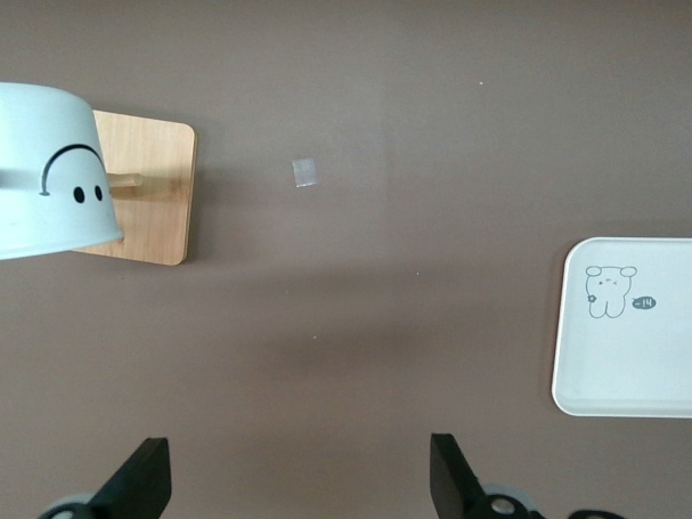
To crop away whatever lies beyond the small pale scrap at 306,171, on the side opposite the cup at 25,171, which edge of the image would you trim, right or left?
Right

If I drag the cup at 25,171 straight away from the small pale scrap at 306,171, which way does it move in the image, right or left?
Left

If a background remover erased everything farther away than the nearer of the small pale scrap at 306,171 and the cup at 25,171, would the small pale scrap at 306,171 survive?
No

